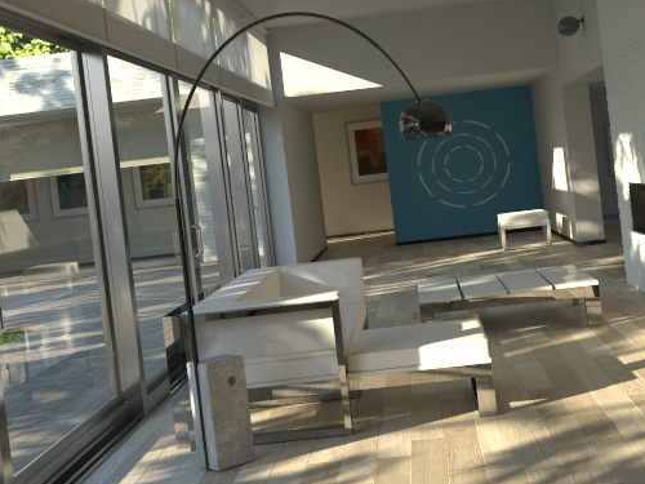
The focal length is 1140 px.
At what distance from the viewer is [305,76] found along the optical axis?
13869 millimetres

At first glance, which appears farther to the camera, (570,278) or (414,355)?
(570,278)

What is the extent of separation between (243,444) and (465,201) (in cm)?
1245

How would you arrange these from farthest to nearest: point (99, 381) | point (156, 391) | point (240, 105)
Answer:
point (240, 105), point (156, 391), point (99, 381)

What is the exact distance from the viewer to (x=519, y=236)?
1635 centimetres

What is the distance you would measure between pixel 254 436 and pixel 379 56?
352 inches

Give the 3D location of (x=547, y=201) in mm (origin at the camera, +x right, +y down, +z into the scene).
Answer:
(3285, -584, 16558)

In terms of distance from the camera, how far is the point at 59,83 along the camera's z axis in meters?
5.93

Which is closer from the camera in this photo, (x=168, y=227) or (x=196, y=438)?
(x=196, y=438)

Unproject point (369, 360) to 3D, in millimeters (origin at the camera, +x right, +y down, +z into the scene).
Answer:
(227, 565, 5493)

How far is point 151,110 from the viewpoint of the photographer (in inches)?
298

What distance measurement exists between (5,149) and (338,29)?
30.0 ft

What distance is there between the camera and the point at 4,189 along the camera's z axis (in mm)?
4990

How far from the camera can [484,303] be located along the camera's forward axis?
25.4 ft

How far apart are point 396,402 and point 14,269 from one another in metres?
2.14

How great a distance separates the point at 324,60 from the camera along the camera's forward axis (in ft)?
45.4

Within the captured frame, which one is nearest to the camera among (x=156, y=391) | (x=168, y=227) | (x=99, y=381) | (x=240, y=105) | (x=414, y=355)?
(x=414, y=355)

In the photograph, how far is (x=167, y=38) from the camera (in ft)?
26.1

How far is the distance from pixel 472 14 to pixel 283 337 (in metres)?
8.98

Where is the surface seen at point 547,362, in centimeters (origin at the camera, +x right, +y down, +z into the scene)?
(131, 70, 665)

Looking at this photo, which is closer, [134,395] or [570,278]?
[134,395]

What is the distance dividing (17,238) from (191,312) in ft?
2.74

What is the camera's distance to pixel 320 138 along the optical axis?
2118 centimetres
